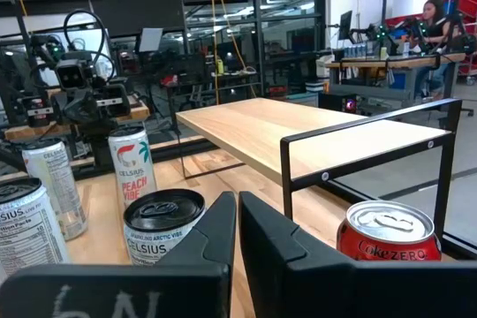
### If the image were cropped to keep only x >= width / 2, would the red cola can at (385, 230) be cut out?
no

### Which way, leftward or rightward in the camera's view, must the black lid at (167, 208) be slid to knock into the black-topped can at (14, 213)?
leftward

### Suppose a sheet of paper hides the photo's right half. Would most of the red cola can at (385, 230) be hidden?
yes

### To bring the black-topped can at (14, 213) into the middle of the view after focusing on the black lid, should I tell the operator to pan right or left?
left

